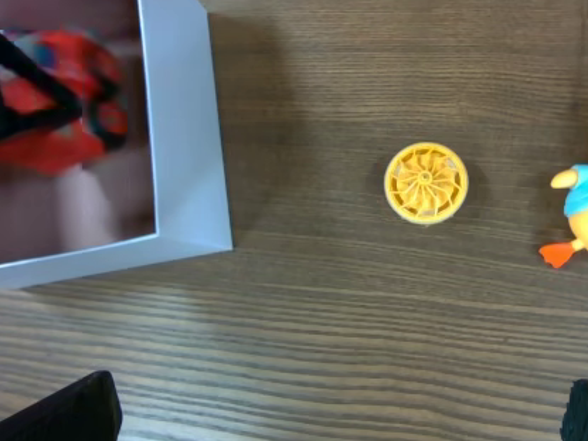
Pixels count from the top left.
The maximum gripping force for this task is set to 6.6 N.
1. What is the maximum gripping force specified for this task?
6.6 N
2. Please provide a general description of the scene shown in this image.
The image shows a wooden surface with visible grain, viewed from above. An open light-grey container holding a red and black item is at the upper left, a round yellow object with a spoked pattern lies to the right of centre, and a small colourful toy-like figure is partly visible at the right edge. Dark gripper tips appear in the lower corners.
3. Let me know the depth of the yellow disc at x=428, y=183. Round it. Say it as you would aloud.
Twenty-eight centimetres
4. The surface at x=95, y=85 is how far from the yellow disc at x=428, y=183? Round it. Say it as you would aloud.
Twenty-four centimetres
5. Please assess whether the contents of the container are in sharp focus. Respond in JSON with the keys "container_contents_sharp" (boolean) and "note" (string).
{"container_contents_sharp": false, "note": "The red and black contents appear blurred."}
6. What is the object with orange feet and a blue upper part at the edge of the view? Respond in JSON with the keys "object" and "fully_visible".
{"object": "small toy figure resembling a duck", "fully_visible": false}
